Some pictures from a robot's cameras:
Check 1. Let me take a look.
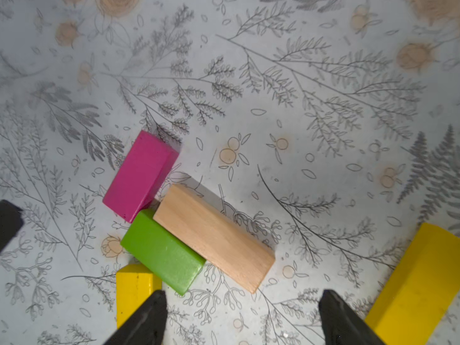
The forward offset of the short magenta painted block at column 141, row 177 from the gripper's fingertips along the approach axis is 8.0cm.
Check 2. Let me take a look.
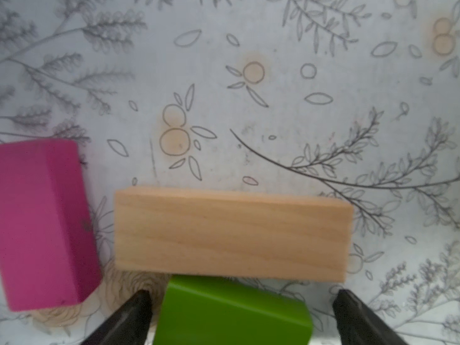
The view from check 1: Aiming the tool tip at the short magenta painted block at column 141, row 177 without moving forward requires 7.8cm to the left and 1.9cm up.
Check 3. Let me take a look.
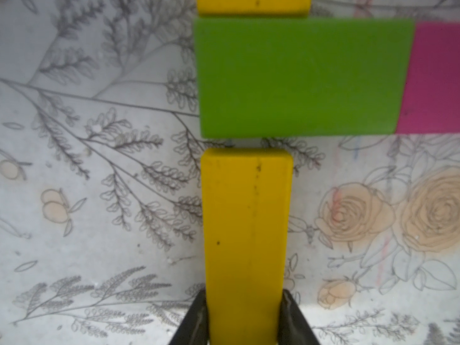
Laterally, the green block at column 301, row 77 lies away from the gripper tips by 1.6cm to the right.
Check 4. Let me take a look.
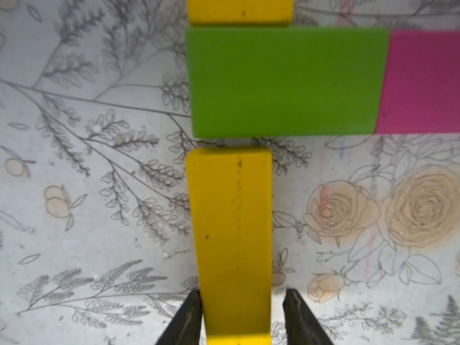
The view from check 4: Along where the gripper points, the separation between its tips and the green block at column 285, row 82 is 0.8cm.
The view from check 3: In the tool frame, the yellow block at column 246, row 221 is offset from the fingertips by 0.1cm to the right, 4.3cm up and 0.3cm back.
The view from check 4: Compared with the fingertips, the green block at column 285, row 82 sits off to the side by 1.2cm to the right.
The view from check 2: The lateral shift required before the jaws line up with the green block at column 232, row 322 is 0.5cm to the left.
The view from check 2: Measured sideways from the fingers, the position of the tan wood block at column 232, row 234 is 0.5cm to the left.
